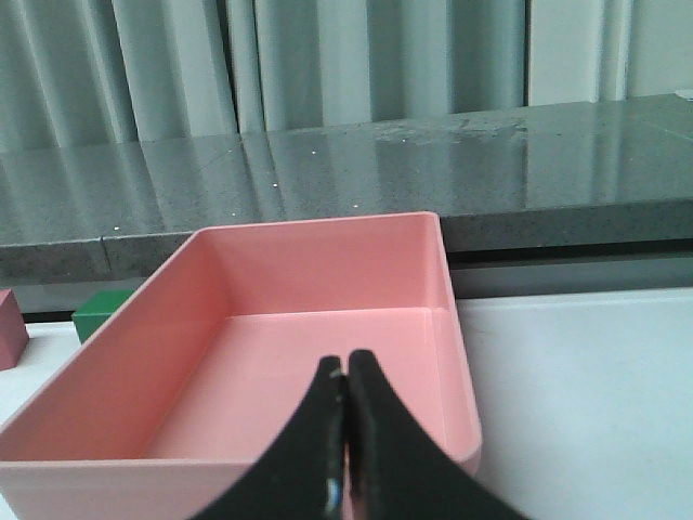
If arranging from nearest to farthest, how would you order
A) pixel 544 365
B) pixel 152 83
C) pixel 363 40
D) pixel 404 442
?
pixel 404 442
pixel 544 365
pixel 363 40
pixel 152 83

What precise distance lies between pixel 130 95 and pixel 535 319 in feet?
3.326

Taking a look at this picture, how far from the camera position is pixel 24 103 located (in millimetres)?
1190

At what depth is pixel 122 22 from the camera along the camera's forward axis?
106.8cm

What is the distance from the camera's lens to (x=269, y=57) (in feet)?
3.433

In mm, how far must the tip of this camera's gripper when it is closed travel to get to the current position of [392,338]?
367

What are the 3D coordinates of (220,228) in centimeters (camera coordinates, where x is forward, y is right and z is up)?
(51.7, -12.7, 2.0)

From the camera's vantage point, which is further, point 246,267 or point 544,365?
point 246,267

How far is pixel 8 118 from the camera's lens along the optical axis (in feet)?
3.885

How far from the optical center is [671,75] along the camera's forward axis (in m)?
0.965

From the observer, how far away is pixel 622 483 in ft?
1.036

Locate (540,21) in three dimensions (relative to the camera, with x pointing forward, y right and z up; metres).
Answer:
(0.947, 0.337, 0.403)

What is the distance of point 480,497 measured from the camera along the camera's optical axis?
64 millimetres

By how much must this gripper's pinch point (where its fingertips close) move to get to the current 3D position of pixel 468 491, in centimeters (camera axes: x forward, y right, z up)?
(-5.1, 1.4, 0.2)

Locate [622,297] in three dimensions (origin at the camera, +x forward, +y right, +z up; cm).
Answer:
(50.9, 25.8, -4.6)

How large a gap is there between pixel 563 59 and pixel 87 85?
3.185 feet

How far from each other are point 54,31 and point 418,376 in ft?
3.582

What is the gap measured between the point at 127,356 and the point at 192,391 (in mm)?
79

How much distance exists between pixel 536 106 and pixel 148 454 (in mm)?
894

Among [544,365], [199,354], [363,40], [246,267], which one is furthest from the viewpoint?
[363,40]

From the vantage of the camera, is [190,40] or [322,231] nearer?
[322,231]

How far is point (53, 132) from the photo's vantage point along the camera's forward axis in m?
1.209

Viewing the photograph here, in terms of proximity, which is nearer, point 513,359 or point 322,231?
point 513,359

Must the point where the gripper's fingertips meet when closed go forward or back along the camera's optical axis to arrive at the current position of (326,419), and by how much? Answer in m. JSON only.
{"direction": "back", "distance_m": 0.032}

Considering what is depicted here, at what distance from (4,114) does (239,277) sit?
3.197ft

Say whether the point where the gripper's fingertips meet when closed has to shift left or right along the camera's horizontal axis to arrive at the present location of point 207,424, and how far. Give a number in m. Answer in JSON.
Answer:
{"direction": "left", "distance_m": 0.107}

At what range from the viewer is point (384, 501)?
0.211ft
